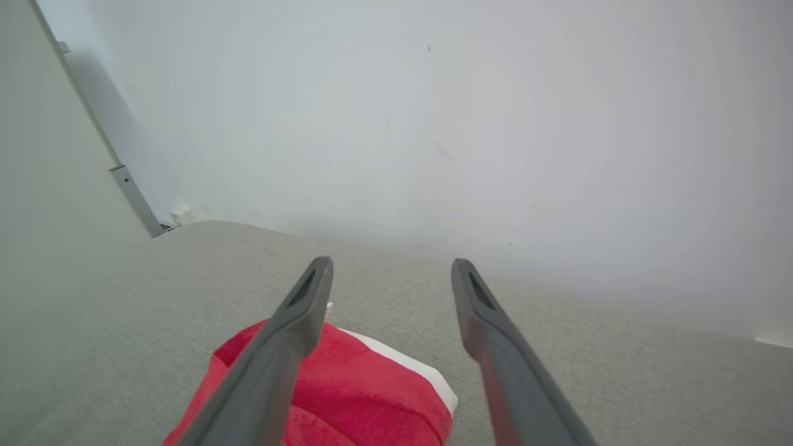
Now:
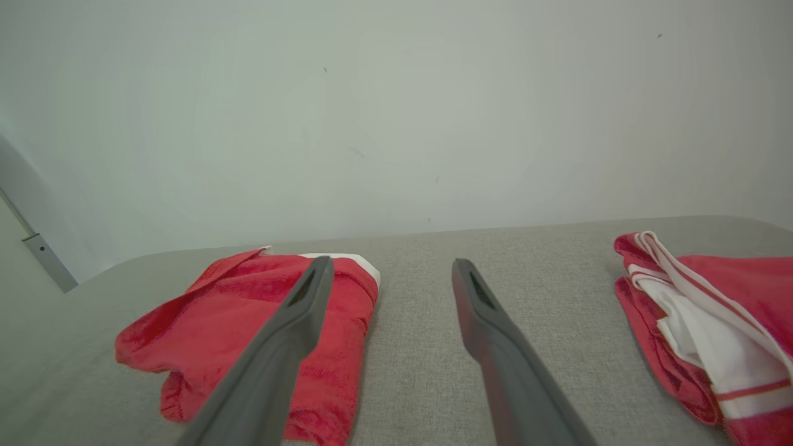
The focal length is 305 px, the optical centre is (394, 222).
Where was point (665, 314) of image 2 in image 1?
out of view
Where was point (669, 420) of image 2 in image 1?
out of view
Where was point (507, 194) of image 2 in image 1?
[620, 249]
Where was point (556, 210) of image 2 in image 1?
[674, 286]
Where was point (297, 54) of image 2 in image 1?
[406, 14]
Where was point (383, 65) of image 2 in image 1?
[516, 54]
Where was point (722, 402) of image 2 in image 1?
out of view
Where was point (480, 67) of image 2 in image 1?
[654, 89]
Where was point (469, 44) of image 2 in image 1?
[650, 55]
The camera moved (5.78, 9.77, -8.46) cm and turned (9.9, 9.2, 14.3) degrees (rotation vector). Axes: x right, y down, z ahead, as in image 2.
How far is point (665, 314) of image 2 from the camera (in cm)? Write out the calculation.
Match in image 1: out of view, so can't triangulate
Depth ≈ 20.3 cm
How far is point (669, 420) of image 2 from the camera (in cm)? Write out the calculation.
Match in image 1: out of view, so can't triangulate
Depth ≈ 16.3 cm
